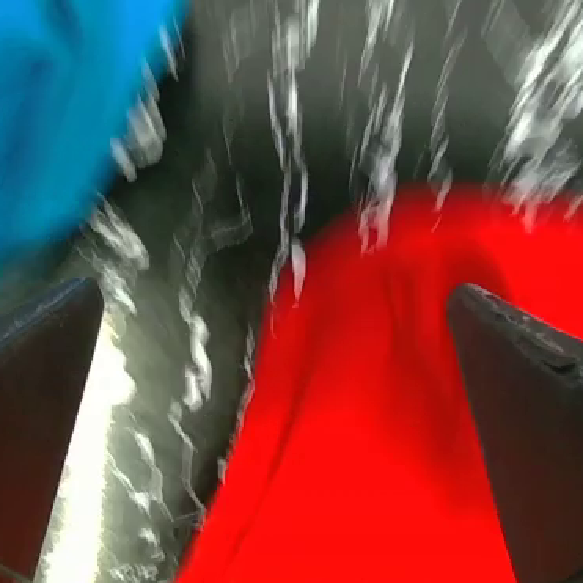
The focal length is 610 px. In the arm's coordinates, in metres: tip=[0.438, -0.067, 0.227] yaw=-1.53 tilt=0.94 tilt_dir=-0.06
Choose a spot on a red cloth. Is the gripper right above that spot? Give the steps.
Red cloth: at (354, 487)
Going straight down, the gripper lands at: (228, 275)
Error right in the picture ≈ 0.077 m
Error up in the picture ≈ -0.127 m
Picture right, in the arm's axes = (cos(yaw), sin(yaw)) = (cos(-1.53), sin(-1.53)) = (0.041, -0.999)
Picture up, in the arm's axes = (-sin(yaw), cos(yaw)) = (0.999, 0.041)
Move = error right · picture right + error up · picture up = 0.077 · (0.041, -0.999) + (-0.127) · (0.999, 0.041) = (-0.124, -0.082) m
New position = tip + move = (0.438, -0.067) + (-0.124, -0.082) = (0.314, -0.149) m
Length of the move = √((-0.124)² + (-0.082)²) = 0.149 m
Lined up (within 0.02 m)? 0.149 ≥ 0.02, so no
